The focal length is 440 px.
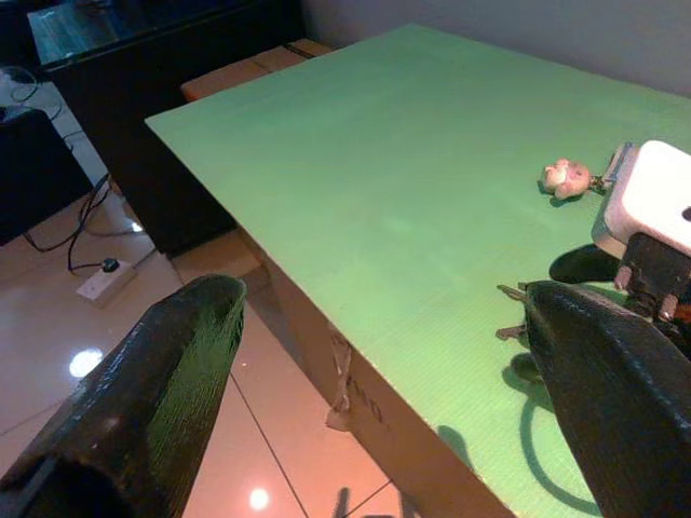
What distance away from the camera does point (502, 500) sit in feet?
0.68

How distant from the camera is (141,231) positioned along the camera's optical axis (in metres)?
1.13

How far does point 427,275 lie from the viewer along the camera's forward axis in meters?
0.31

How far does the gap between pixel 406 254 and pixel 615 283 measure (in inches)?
7.13

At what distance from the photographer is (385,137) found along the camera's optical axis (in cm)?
44.5

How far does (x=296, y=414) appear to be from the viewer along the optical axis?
2.531 feet

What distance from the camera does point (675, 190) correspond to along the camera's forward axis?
0.15 metres

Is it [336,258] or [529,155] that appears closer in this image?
[336,258]

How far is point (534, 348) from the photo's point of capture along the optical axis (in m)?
0.10

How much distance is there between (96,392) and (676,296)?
165 mm

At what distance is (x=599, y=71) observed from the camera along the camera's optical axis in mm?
505

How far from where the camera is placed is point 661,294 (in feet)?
0.47

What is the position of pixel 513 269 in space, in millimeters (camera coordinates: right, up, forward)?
(116, -6, 306)

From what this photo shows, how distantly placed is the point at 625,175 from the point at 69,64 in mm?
881

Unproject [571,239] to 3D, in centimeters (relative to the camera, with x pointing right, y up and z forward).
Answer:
(16.5, 1.6, 32.1)

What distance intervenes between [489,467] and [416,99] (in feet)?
1.32

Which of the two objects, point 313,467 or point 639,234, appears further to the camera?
point 313,467

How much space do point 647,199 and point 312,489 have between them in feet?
2.23

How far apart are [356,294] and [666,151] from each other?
192 millimetres

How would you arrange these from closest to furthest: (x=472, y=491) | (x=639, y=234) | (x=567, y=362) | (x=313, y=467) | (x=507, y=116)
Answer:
(x=567, y=362) → (x=639, y=234) → (x=472, y=491) → (x=507, y=116) → (x=313, y=467)

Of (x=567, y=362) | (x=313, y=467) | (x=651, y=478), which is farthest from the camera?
(x=313, y=467)

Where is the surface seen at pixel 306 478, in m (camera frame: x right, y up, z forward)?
(-0.069, -0.353, 0.701)

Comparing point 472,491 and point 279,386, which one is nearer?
point 472,491
